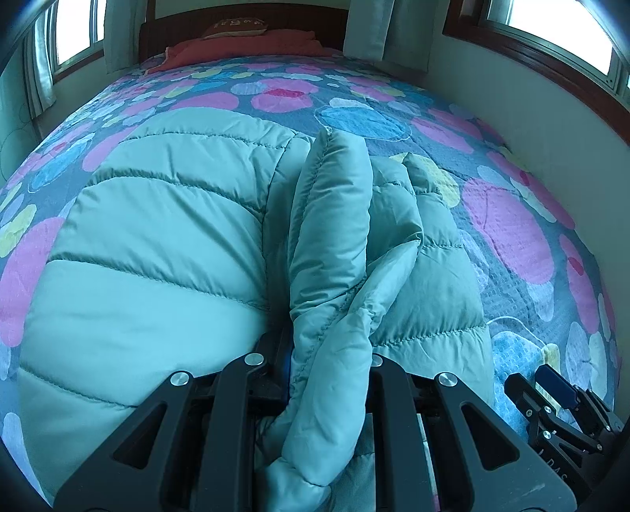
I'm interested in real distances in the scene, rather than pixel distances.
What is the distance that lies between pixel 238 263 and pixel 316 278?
0.042 metres

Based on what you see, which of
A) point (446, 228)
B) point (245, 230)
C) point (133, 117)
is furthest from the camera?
point (133, 117)

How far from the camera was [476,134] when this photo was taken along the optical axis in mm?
444

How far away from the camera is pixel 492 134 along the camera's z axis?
0.469 metres

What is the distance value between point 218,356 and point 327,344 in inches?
1.72

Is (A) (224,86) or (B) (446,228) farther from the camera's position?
(A) (224,86)

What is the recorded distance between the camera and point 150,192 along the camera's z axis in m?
0.104

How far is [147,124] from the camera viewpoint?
0.410 ft

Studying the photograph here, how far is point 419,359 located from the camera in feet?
0.313

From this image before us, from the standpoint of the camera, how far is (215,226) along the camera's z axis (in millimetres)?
110

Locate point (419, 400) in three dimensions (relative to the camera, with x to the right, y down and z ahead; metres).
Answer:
(0.033, 0.046, 0.061)

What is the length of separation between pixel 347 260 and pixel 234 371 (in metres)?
0.058

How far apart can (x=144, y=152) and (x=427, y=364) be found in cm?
19.1

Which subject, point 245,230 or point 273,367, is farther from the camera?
point 245,230

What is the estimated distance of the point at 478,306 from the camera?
10.8 centimetres

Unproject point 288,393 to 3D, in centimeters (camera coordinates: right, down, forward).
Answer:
(-0.9, 4.4, 6.8)

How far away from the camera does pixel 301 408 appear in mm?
61

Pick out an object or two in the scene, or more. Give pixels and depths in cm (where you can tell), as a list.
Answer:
- red pillow (244,43)
- pale green quilted puffer jacket (157,243): 9.7 cm
- wall (551,129)
- sleeve (335,236): 9.4 cm
